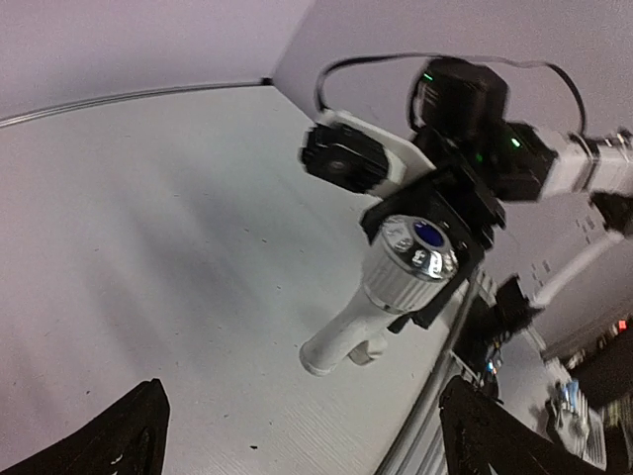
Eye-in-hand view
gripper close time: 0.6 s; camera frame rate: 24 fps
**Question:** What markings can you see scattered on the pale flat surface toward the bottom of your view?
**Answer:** It has small dark specks scattered on it.

**Question:** Which would the camera see as farther away: the surface at <293, 423> or the surface at <467, 262>?
**Answer:** the surface at <293, 423>

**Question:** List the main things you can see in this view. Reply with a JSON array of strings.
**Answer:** ["white table", "robot arm", "white object with a shiny silver and blue end", "black cable", "black gripper fingers"]

**Question:** From where the camera is, is the point at pixel <413, 260> the more distant one compared to the surface at <317, 45>? Write 1 for yes and 0 for no.
**Answer:** 0

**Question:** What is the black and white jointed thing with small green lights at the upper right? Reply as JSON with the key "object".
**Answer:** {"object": "robot arm"}

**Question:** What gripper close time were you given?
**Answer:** 0.6 s

